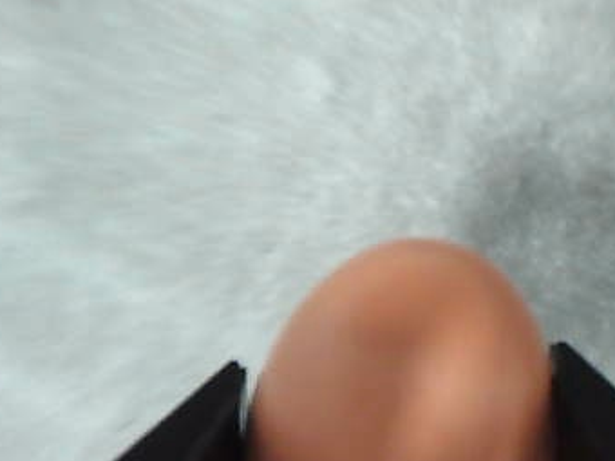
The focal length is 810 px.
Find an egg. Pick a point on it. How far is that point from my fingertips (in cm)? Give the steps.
Where the fingertips would meet: at (398, 379), depth ≈ 12.3 cm
Egg: at (400, 429), depth ≈ 9.9 cm
Forward = object depth - fingertip depth = 9.9 - 12.3 = -2.4 cm
Right of the fingertips ≈ 0.0 cm
Down from the fingertips ≈ 0.0 cm
Distance = sqrt(forward^2 + right^2 + down^2) = sqrt((-2.4)^2 + 0.0^2 + 0.0^2) = 2.4 cm
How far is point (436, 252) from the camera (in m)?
0.118
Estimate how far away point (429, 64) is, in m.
0.182
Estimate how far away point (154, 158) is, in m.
0.194
